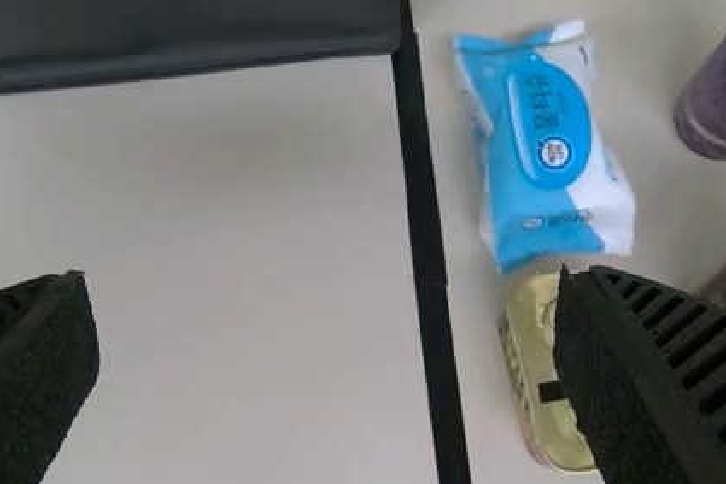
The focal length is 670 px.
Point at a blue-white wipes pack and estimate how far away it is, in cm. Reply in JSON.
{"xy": [556, 190], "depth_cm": 37.2}
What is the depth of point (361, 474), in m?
0.38
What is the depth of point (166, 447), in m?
0.39
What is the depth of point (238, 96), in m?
0.46
